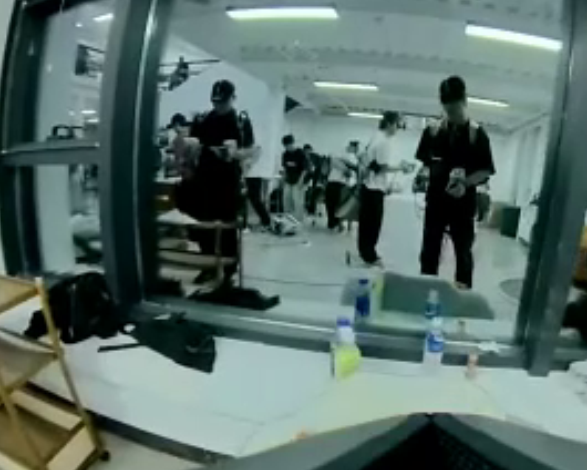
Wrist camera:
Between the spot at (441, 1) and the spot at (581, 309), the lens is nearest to the spot at (581, 309).
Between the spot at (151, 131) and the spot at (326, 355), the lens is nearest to the spot at (326, 355).
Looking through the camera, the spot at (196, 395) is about 104.1 centimetres away.
